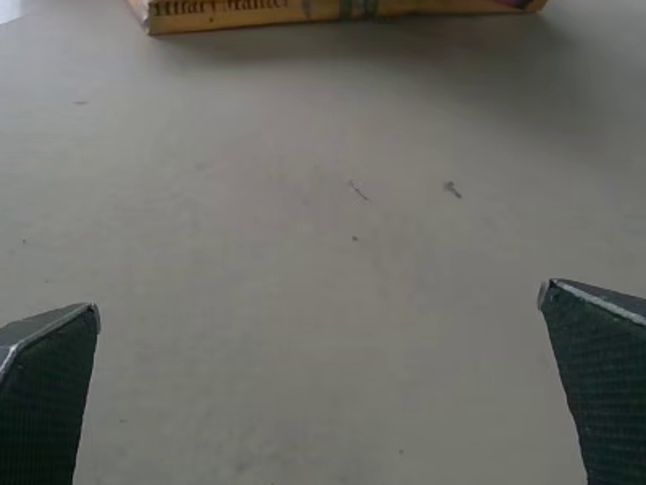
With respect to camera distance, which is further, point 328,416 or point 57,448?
point 328,416

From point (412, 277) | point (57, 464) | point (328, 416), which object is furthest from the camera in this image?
point (412, 277)

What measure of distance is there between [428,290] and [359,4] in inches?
6.77

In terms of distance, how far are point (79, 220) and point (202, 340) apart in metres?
0.054

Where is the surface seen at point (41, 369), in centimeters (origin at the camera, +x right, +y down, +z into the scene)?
(-3.5, 1.6, 7.5)

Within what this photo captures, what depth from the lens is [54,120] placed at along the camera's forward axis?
213 mm

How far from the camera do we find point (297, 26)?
305 mm

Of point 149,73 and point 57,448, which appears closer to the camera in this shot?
point 57,448

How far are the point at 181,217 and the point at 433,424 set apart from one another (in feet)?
0.315

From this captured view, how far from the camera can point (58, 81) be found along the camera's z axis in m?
0.230

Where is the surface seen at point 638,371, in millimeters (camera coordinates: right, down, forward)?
(38, 16, 80)

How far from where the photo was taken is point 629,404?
8.1 centimetres

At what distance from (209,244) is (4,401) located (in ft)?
0.416

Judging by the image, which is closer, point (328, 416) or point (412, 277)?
point (328, 416)

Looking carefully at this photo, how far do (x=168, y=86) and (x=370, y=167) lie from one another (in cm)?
8.3

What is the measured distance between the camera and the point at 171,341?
16.2cm

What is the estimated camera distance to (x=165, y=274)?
7.01 inches

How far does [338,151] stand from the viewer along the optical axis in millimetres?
243

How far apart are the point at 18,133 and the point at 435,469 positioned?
0.541ft

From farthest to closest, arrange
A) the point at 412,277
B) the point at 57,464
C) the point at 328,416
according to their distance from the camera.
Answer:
the point at 412,277, the point at 328,416, the point at 57,464

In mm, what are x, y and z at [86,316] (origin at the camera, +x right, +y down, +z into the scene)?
(-36, 11, 93)

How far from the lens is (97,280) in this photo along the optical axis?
0.169m

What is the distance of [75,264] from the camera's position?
0.171 m
